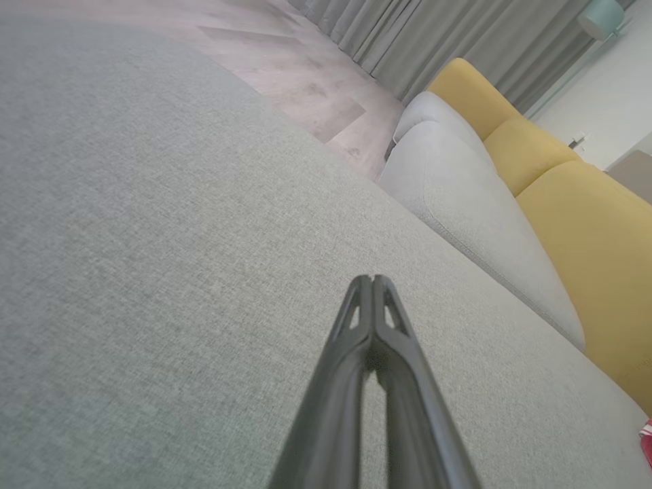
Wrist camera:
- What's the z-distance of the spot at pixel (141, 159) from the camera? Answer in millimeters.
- 219 millimeters
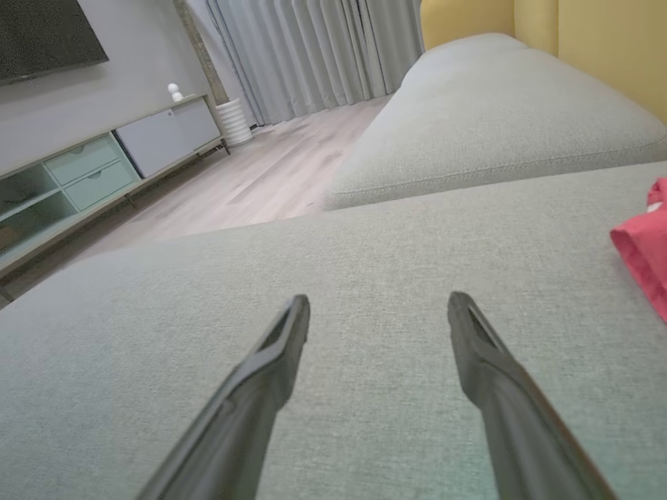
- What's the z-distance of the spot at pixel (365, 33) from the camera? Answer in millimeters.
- 3237 millimeters
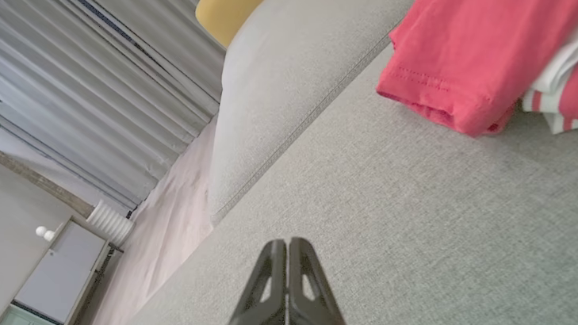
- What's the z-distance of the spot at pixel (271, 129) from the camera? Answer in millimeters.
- 651 millimeters
